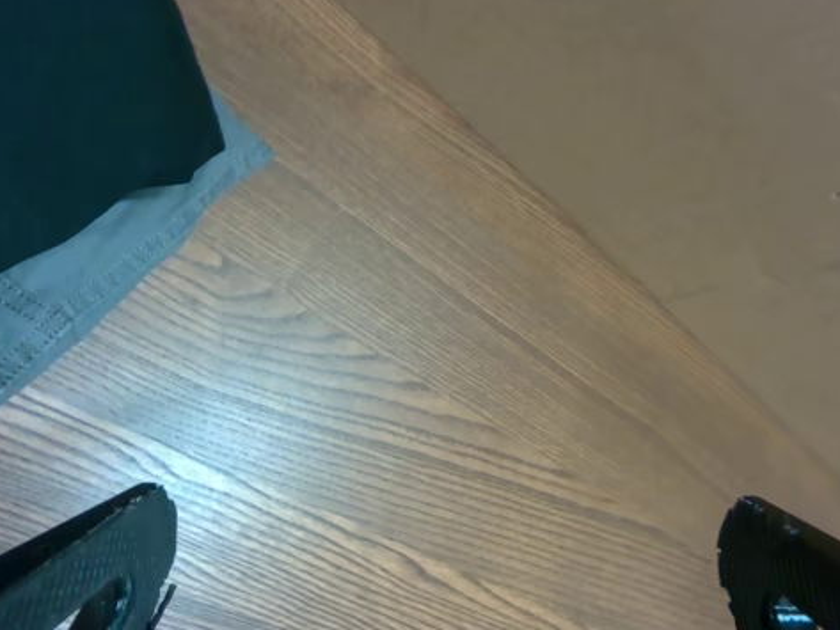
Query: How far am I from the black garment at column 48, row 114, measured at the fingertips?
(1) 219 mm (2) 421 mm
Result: 1
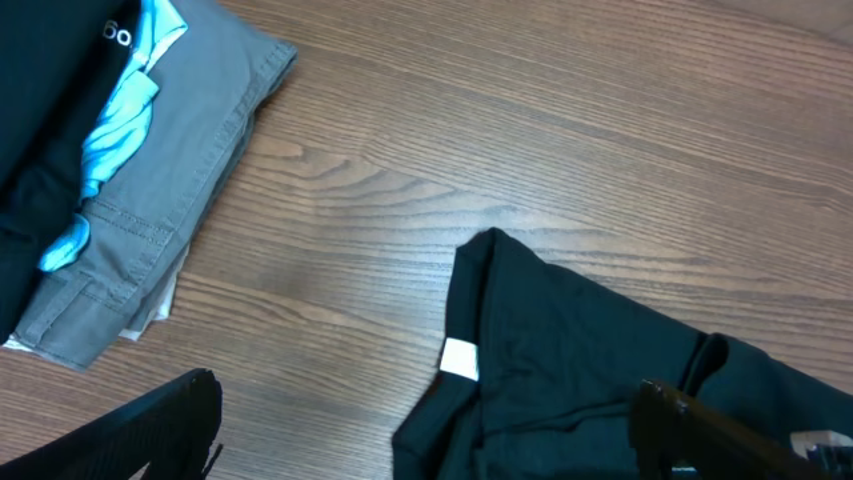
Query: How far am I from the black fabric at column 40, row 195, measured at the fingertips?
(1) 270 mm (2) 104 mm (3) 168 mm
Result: 1
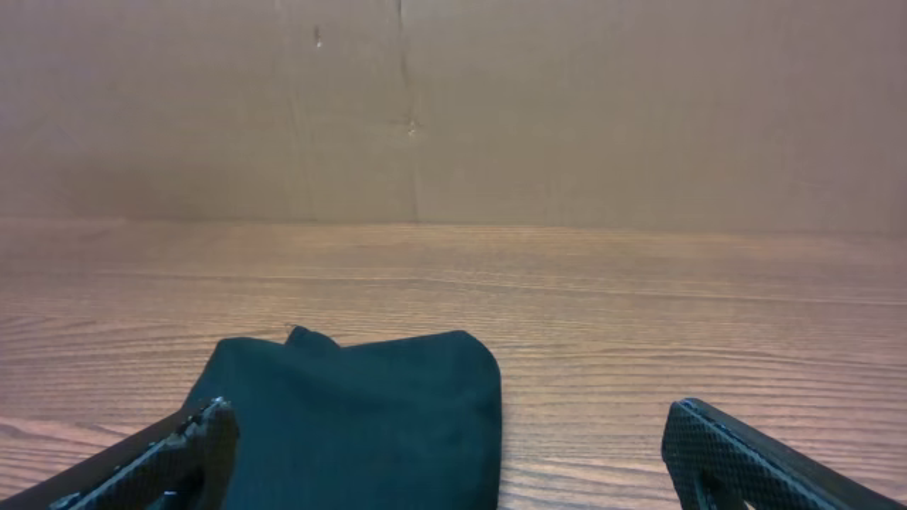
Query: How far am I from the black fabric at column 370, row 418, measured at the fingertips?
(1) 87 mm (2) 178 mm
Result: 2
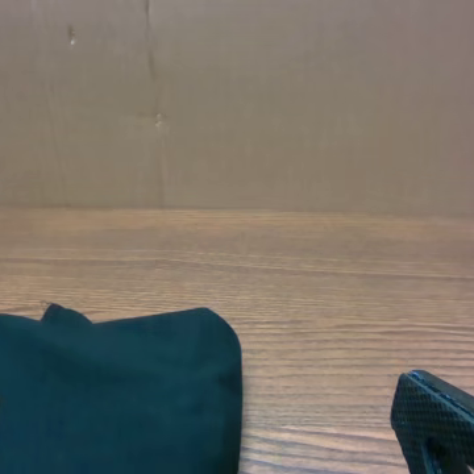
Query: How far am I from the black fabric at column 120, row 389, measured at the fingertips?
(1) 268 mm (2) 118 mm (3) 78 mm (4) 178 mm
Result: 4
